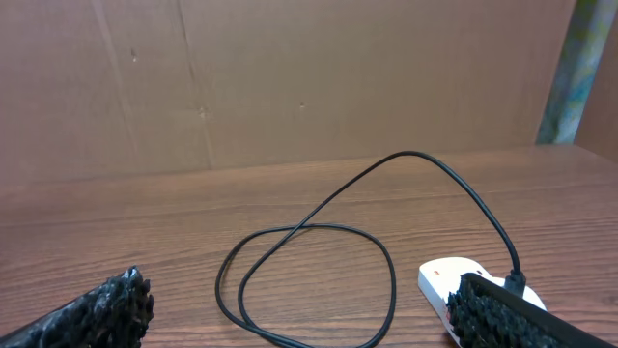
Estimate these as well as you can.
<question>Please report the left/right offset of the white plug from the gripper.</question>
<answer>0.130 m to the right</answer>
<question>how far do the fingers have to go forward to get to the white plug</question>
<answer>~0.166 m</answer>
